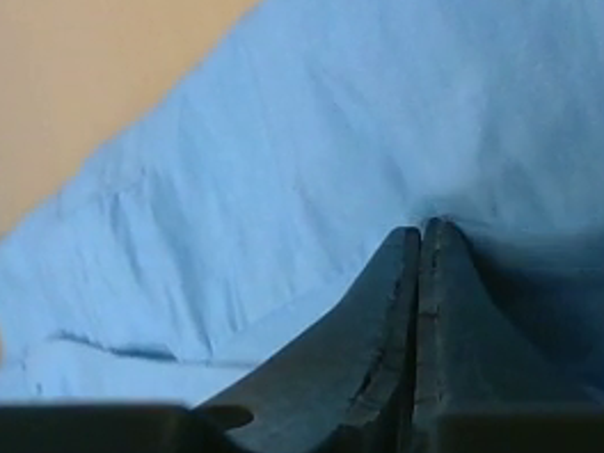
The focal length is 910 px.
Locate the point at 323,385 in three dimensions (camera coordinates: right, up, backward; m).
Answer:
(0.002, -0.014, -0.086)

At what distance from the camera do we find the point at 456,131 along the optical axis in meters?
0.135

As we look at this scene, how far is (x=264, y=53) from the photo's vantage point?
0.600 feet

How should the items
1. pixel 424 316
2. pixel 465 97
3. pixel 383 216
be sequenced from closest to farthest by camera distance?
pixel 424 316 → pixel 465 97 → pixel 383 216

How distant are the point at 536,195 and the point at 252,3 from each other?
84mm

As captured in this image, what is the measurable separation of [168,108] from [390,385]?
162 millimetres

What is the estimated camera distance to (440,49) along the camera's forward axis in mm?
133

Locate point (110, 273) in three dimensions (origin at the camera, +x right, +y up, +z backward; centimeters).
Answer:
(-6.1, -1.4, -31.2)

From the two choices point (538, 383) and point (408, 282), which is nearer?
point (538, 383)

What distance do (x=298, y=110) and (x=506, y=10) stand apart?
0.215ft

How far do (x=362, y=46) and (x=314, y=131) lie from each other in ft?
0.086

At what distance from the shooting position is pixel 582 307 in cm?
12.0

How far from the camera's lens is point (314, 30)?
0.164m

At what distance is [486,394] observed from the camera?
0.261ft

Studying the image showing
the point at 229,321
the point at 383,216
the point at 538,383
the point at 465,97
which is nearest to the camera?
the point at 538,383

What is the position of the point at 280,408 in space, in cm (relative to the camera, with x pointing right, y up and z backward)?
(-0.2, -1.5, -7.9)

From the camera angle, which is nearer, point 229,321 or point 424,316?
point 424,316

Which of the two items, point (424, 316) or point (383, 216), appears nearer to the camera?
point (424, 316)

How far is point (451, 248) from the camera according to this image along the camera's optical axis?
0.417 feet

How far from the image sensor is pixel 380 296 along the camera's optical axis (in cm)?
11.0

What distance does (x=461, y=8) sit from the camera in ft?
0.413

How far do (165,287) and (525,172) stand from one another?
16.2 centimetres
